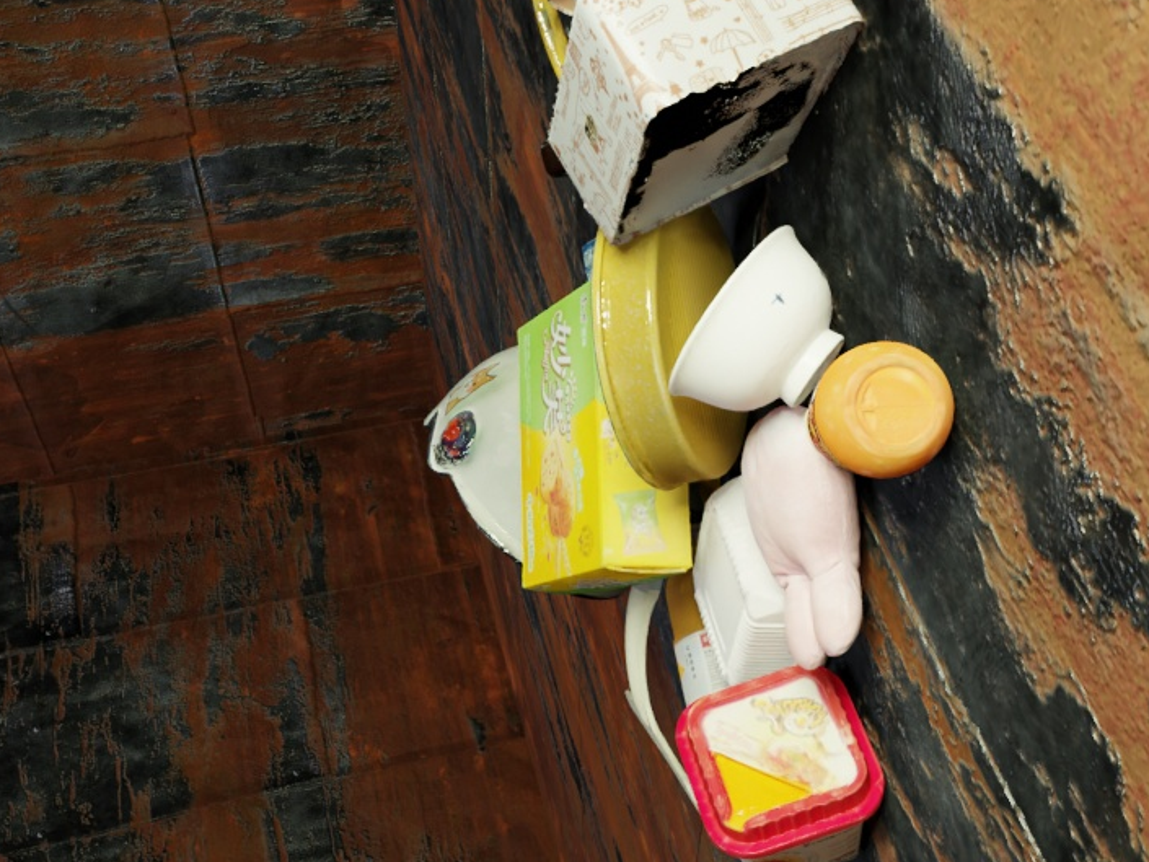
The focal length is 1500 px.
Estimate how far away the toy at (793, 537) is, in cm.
90.5
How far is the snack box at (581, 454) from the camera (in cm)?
109.1
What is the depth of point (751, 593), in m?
1.005
